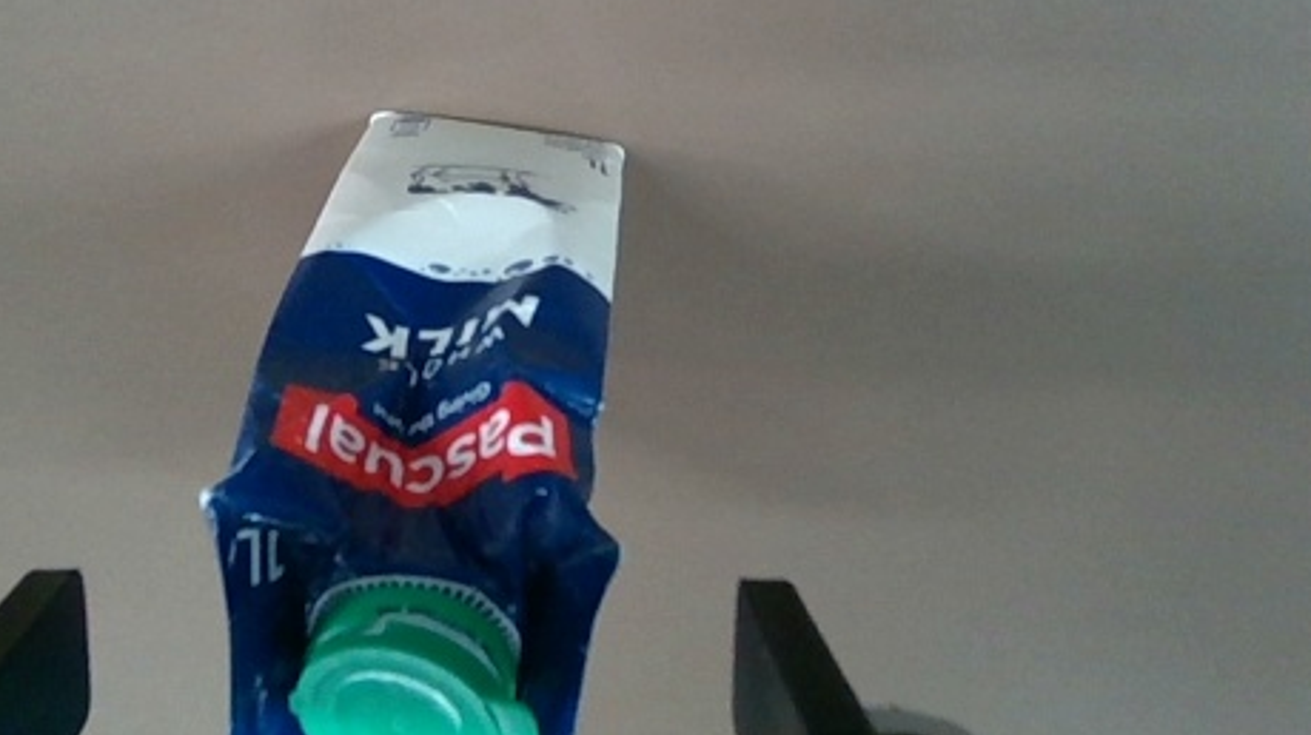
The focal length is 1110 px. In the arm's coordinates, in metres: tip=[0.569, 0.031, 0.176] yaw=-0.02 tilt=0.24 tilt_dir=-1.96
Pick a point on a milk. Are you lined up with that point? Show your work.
Milk: at (431, 457)
Going straight down, the gripper lands at: (421, 605)
Gap right in the image ≈ 0.000 m
Gap up in the image ≈ 0.013 m
Image right, in the arm's axes = (cos(yaw), sin(yaw)) = (cos(-0.02), sin(-0.02)) = (1.000, -0.020)
Image up, in the arm's axes = (-sin(yaw), cos(yaw)) = (0.020, 1.000)
Move = gap right × image right + gap up × image up = 0.000 × (1.000, -0.020) + 0.013 × (0.020, 1.000) = (0.000, 0.013) m
Target = tip + move = (0.569, 0.031) + (0.000, 0.013) = (0.569, 0.044) m
Length of the move = √(0.000² + 0.013²) = 0.013 m
Lined up (within 0.02 m)? 0.013 < 0.02, so yes
